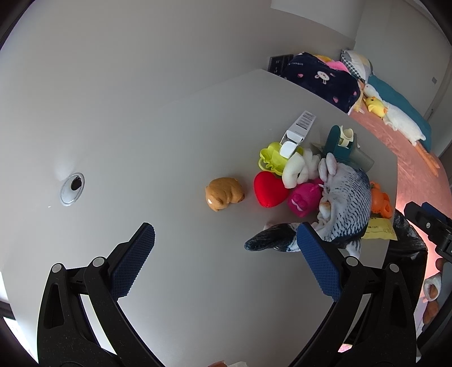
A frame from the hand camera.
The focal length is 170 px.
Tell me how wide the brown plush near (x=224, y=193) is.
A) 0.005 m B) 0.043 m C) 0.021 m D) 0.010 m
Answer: B
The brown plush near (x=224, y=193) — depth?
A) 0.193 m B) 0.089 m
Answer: A
